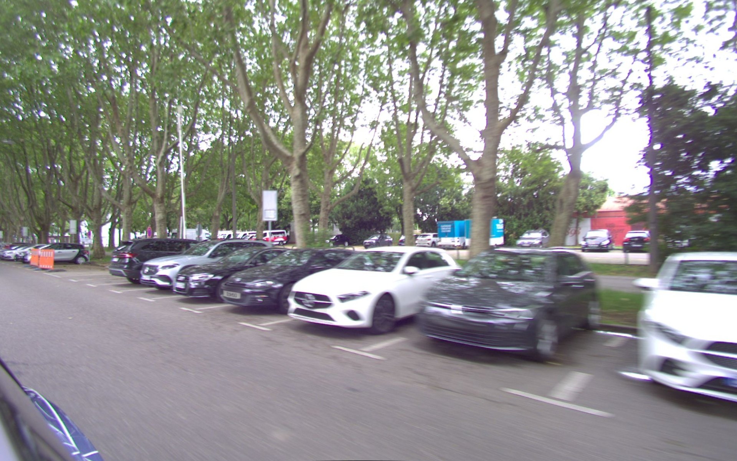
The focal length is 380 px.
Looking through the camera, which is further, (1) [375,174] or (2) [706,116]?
(1) [375,174]

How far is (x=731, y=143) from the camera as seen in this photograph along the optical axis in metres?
12.0

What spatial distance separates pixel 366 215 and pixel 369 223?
5.89 feet

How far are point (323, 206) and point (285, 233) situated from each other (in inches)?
1397

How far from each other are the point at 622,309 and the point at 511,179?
30849 mm

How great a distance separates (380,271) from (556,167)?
19.1 metres

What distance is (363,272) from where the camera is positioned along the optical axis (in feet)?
22.1

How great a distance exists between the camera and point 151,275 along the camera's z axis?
36.7 ft

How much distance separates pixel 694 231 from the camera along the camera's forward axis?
12.2 m

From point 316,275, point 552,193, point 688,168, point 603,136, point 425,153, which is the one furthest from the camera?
point 552,193

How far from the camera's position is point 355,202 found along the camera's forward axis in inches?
1867

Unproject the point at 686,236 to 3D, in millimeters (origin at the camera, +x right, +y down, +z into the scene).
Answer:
(10511, 234, 12434)

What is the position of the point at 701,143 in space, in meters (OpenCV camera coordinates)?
(12.11, -2.98, 13.72)

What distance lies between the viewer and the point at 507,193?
3529 centimetres

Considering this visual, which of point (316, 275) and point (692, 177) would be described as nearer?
point (316, 275)

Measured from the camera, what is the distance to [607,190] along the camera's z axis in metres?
34.6

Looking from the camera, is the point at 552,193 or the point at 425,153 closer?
the point at 425,153

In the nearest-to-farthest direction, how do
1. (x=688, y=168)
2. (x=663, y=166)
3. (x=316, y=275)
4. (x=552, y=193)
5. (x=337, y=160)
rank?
(x=316, y=275), (x=688, y=168), (x=663, y=166), (x=337, y=160), (x=552, y=193)

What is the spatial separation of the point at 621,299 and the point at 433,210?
3141 cm

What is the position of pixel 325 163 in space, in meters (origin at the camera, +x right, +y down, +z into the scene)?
(-2.79, -4.72, 28.46)

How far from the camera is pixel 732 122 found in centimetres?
1137

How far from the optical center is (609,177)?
113 feet

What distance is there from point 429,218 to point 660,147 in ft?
95.9
